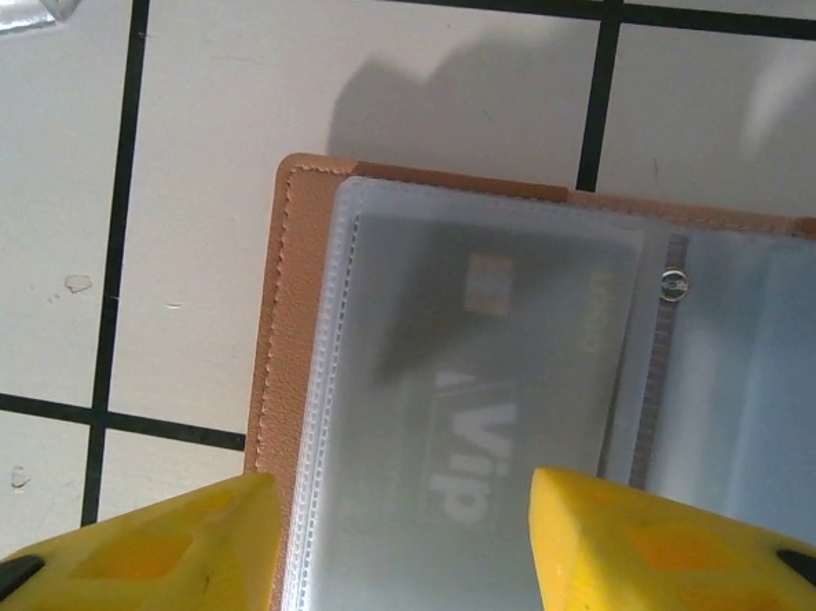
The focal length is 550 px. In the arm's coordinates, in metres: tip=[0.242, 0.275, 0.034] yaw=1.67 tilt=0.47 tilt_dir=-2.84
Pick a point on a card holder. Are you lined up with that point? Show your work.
Card holder: at (275, 363)
Spot straight below the gripper: (409, 472)
Error right in the image ≈ -0.028 m
Error up in the image ≈ 0.021 m
Image right, in the arm's axes = (cos(yaw), sin(yaw)) = (cos(1.67), sin(1.67)) = (-0.099, 0.995)
Image up, in the arm's axes = (-sin(yaw), cos(yaw)) = (-0.995, -0.099)
Move = error right × image right + error up × image up = -0.028 × (-0.099, 0.995) + 0.021 × (-0.995, -0.099) = (-0.018, -0.030) m
Target = tip + move = (0.242, 0.275) + (-0.018, -0.030) = (0.224, 0.245) m
Length of the move = √((-0.018)² + (-0.030)²) = 0.035 m
Lined up (within 0.02 m)? 0.035 ≥ 0.02, so no
